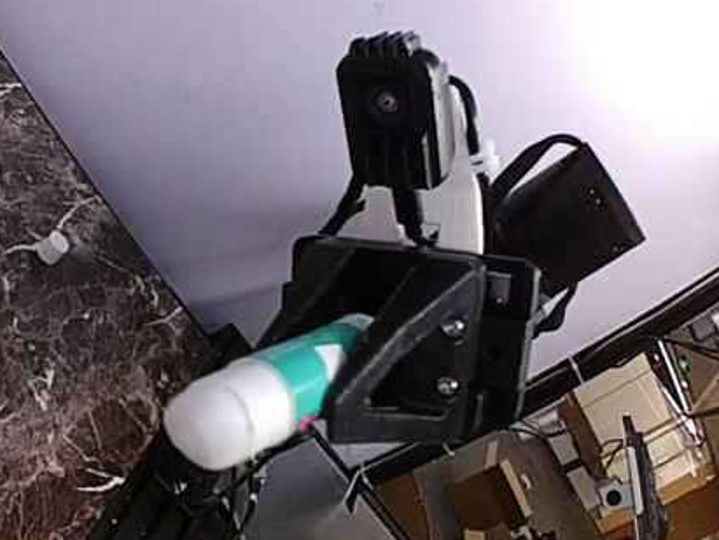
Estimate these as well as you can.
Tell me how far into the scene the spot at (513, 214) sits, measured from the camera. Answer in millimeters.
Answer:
Measured from the camera, the spot at (513, 214) is 278 mm away.
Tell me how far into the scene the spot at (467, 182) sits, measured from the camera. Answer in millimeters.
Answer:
Measured from the camera, the spot at (467, 182) is 221 mm away.
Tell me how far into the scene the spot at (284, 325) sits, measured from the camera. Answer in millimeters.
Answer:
Measured from the camera, the spot at (284, 325) is 179 mm away.
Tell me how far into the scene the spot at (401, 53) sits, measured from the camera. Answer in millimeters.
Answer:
Measured from the camera, the spot at (401, 53) is 189 mm away.
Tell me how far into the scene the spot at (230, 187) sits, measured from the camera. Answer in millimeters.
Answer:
Measured from the camera, the spot at (230, 187) is 731 mm away.
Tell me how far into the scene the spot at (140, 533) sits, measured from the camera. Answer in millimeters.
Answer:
Measured from the camera, the spot at (140, 533) is 444 mm away.
